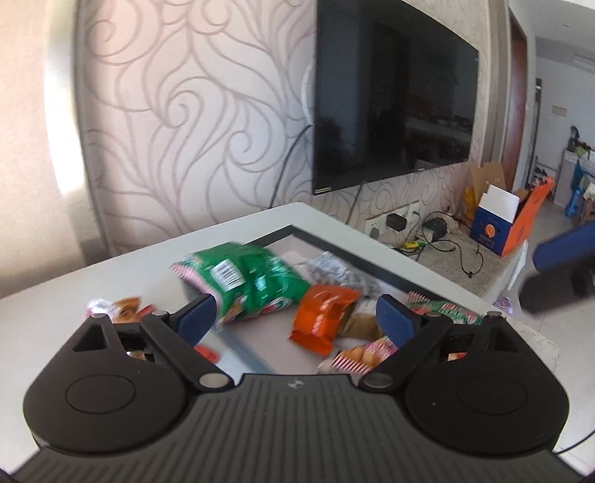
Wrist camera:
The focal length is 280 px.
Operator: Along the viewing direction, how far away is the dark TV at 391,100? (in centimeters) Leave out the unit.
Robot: 64.5
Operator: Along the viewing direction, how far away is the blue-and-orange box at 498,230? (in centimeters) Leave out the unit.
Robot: 100.8
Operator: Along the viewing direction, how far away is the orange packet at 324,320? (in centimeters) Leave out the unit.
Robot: 22.7
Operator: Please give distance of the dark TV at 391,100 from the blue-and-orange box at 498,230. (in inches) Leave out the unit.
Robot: 32.3
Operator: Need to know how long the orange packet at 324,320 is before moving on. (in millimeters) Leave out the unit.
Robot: 66
